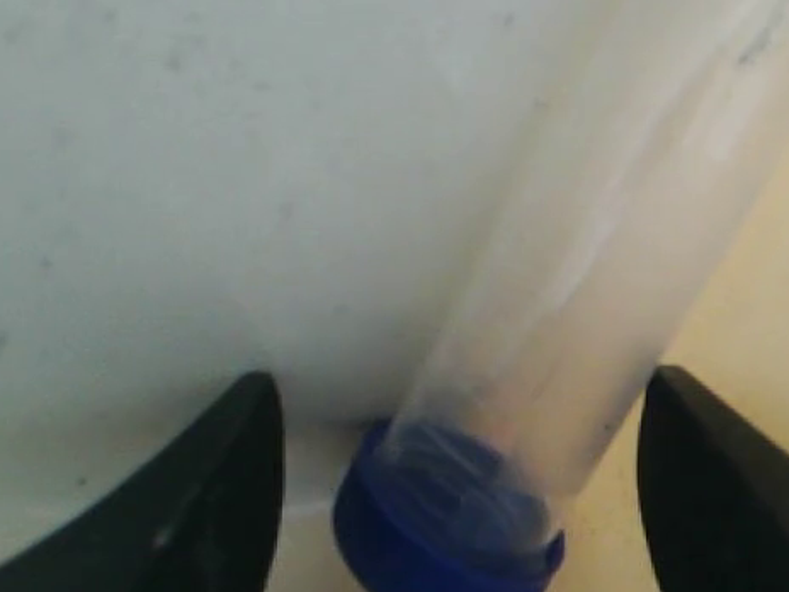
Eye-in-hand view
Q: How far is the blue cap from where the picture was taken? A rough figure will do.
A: 11 cm
